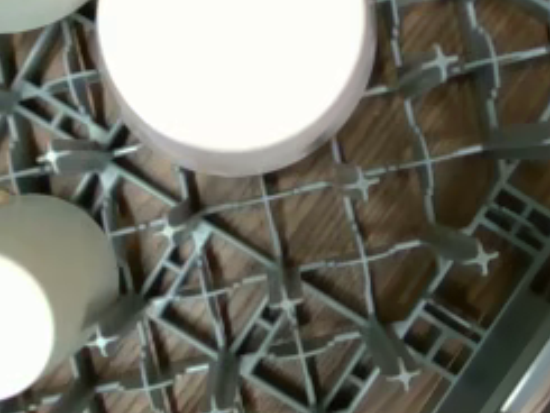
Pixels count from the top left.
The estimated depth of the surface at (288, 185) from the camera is 35.8 centimetres.
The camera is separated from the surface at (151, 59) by 26.3 centimetres.
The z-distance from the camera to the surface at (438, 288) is 35.9 centimetres.
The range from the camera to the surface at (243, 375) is 35.5 centimetres.
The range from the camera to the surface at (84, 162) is 32.9 centimetres.
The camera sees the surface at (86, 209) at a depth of 35.5 centimetres.
